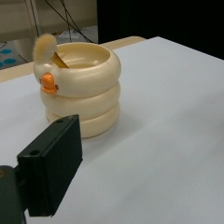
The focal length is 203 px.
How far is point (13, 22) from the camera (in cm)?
138.8
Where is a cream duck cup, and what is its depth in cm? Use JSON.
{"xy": [81, 89], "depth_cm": 21.4}
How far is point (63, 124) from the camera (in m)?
0.085
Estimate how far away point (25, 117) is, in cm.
29.3
